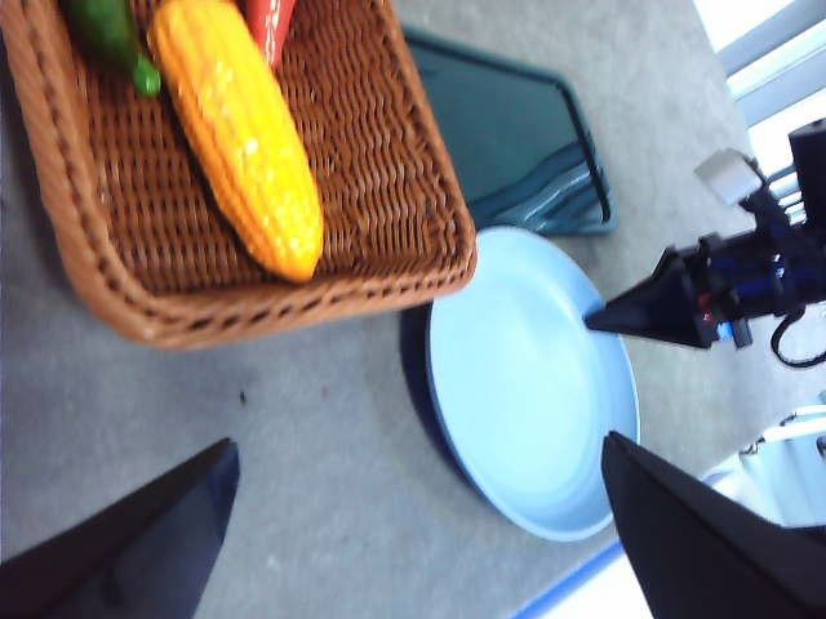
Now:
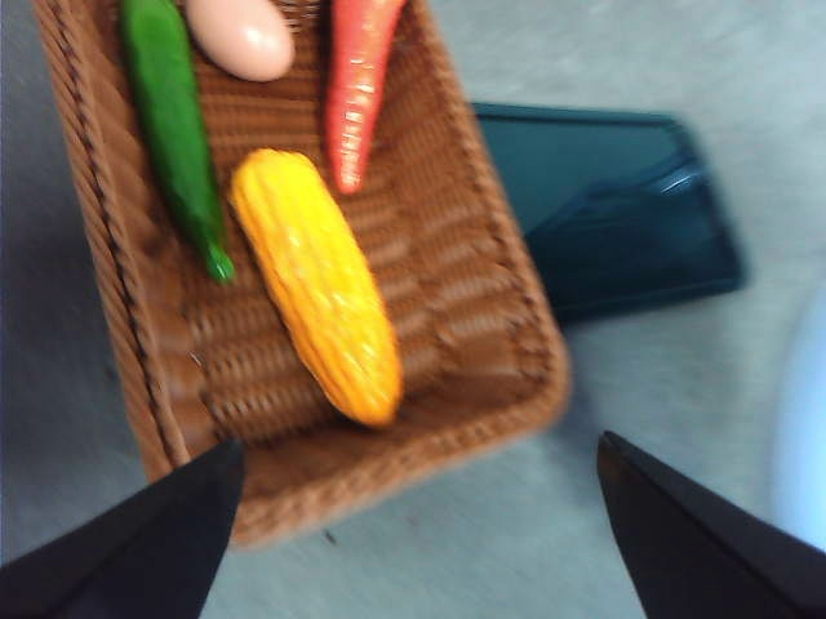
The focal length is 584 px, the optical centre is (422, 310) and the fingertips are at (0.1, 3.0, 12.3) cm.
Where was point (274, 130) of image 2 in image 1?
out of view
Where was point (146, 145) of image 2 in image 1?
out of view
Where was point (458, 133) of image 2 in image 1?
[379, 21]
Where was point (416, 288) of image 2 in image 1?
[335, 174]
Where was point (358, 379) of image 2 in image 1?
[285, 226]
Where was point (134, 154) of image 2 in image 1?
out of view
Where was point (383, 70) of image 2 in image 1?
out of view
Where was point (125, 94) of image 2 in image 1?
out of view
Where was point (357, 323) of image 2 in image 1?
[285, 169]
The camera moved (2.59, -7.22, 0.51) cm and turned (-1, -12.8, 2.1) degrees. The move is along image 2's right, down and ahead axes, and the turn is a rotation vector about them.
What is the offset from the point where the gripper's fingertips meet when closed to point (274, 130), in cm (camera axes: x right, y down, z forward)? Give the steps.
Match in image 1: out of view, so can't triangulate
Depth by eye ≈ 33.2 cm
Right of the camera = (x - centre x) · depth / focal length = (274 - 422) · 33.2 / 584 = -8.4 cm
Down from the camera = (y - centre y) · depth / focal length = (130 - 310) · 33.2 / 584 = -10.2 cm
From the fingertips = (right, down, depth) - fingertips = (-8.4, -10.2, 33.2) - (0.1, 3.0, 12.3) = (-8.5, -13.2, 20.9) cm
Between the fingers? no
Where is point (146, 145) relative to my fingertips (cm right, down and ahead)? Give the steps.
Match in image 1: out of view, so can't triangulate
Depth by eye ≈ 27.9 cm
Right of the camera = (x - centre x) · depth / focal length = (146 - 422) · 27.9 / 584 = -13.2 cm
Down from the camera = (y - centre y) · depth / focal length = (145 - 310) · 27.9 / 584 = -7.9 cm
From the fingertips = (right, down, depth) - fingertips = (-13.2, -7.9, 27.9) - (0.1, 3.0, 12.3) = (-13.3, -10.9, 15.6) cm
Between the fingers? no
